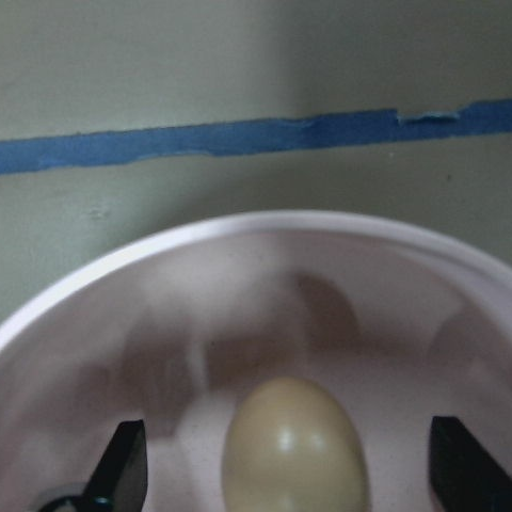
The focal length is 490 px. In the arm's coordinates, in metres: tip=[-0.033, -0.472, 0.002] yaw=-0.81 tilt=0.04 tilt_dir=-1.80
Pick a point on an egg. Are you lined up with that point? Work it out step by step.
Egg: at (296, 436)
Going straight down, the gripper lands at: (284, 435)
Error right in the picture: about 0.003 m
Error up in the picture: about 0.004 m
Picture right, in the arm's axes = (cos(yaw), sin(yaw)) = (cos(-0.81), sin(-0.81)) = (0.689, -0.724)
Picture up, in the arm's axes = (-sin(yaw), cos(yaw)) = (0.724, 0.689)
Move = error right * picture right + error up * picture up = 0.003 * (0.689, -0.724) + 0.004 * (0.724, 0.689) = (0.005, 0.001) m
New position = tip + move = (-0.033, -0.472) + (0.005, 0.001) = (-0.028, -0.471) m
Length of the move = sqrt(0.005^2 + 0.001^2) = 0.005 m
Lined up (within 0.02 m)? 0.005 < 0.02, so yes
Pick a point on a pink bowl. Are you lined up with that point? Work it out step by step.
Pink bowl: at (222, 228)
Going straight down, the gripper lands at: (284, 435)
Error right in the picture: about -0.018 m
Error up in the picture: about 0.068 m
Picture right, in the arm's axes = (cos(yaw), sin(yaw)) = (cos(-0.81), sin(-0.81)) = (0.689, -0.724)
Picture up, in the arm's axes = (-sin(yaw), cos(yaw)) = (0.724, 0.689)
Move = error right * picture right + error up * picture up = -0.018 * (0.689, -0.724) + 0.068 * (0.724, 0.689) = (0.037, 0.060) m
New position = tip + move = (-0.033, -0.472) + (0.037, 0.060) = (0.004, -0.412) m
Length of the move = sqrt(0.037^2 + 0.060^2) = 0.070 m
Lined up (within 0.02 m)? 0.070 >= 0.02, so no
